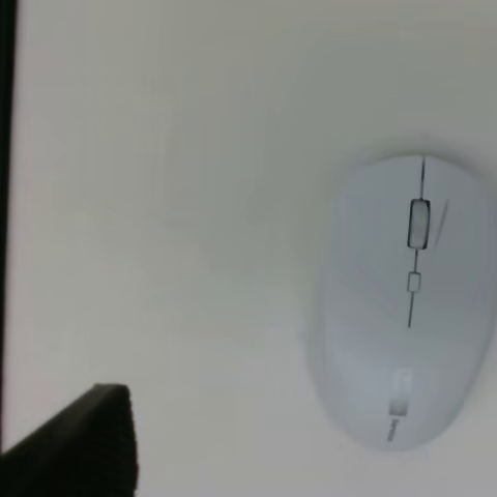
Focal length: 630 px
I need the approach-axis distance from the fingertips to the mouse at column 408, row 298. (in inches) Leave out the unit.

3.7

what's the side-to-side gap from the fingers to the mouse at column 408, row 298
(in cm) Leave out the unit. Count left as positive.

-2.6

